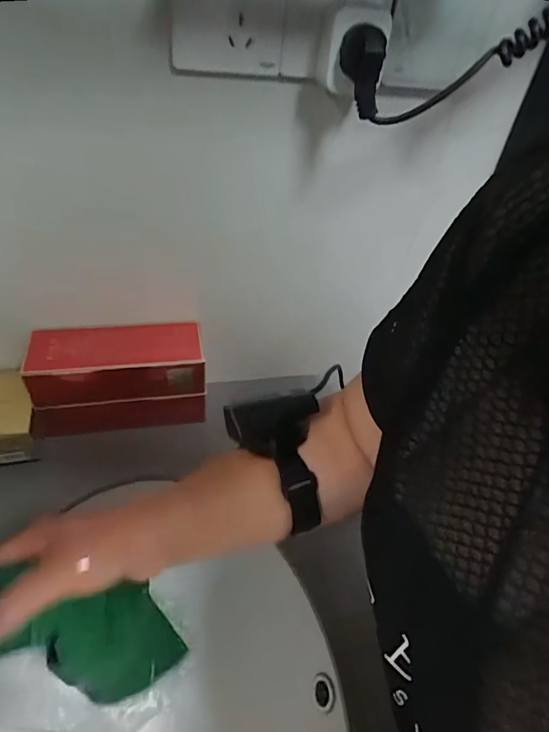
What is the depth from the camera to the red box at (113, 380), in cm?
52.4
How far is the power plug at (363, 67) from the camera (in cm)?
34.8
